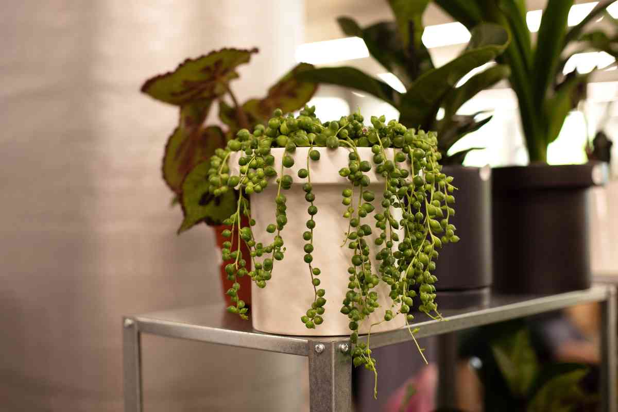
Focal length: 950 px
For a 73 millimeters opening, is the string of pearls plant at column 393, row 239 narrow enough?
Nope
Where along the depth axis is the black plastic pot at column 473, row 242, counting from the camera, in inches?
34.1 inches
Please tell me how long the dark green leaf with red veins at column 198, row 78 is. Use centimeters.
9.7 centimeters
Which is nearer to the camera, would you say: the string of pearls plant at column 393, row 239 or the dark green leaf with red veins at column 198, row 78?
The string of pearls plant
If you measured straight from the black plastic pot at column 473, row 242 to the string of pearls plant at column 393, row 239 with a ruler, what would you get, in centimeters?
20.6 centimeters
